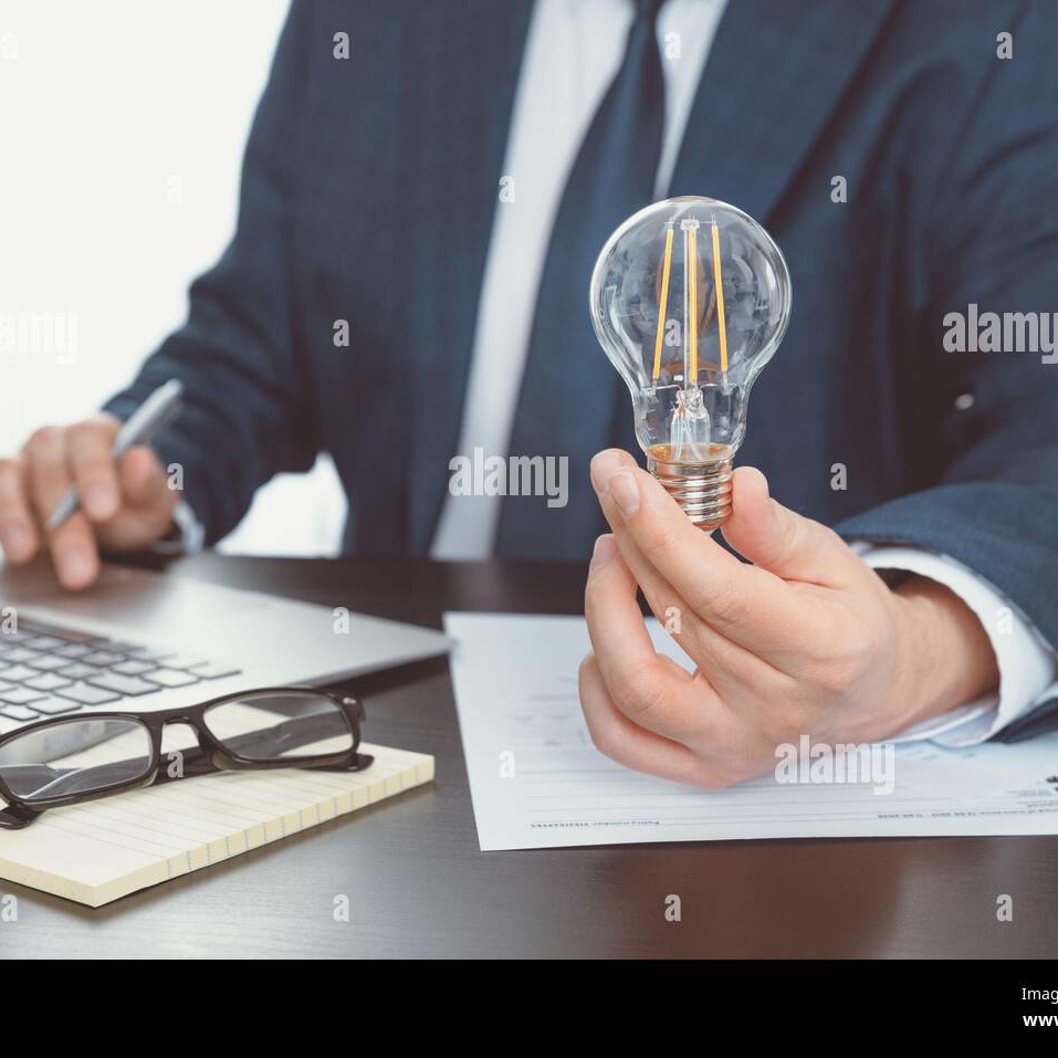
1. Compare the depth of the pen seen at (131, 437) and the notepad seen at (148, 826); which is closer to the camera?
notepad
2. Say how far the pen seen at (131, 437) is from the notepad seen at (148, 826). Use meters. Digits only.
0.471
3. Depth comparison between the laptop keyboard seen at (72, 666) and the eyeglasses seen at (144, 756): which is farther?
laptop keyboard
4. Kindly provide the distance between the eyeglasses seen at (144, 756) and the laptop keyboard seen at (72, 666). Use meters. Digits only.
0.144
